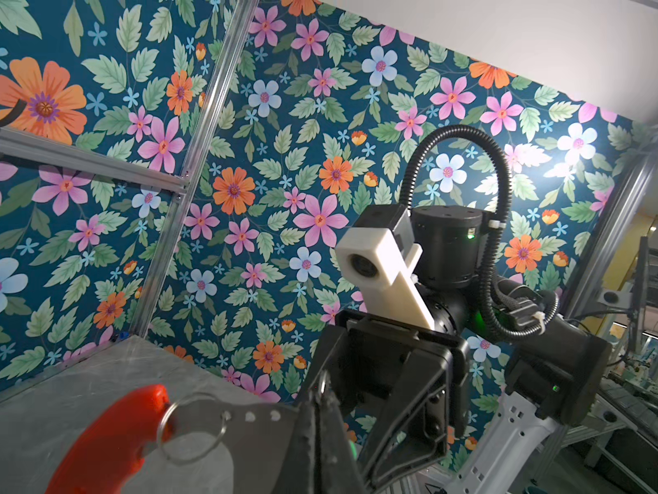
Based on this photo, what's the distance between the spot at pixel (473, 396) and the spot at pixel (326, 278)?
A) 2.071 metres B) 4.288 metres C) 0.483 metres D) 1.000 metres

C

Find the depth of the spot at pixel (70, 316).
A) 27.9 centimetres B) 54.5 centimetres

B

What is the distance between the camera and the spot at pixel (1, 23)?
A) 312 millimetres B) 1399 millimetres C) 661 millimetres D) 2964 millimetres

A

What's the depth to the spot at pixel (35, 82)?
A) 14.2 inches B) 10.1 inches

A

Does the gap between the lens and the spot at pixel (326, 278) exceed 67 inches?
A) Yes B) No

B

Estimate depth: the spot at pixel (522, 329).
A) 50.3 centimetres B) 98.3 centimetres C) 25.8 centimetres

C

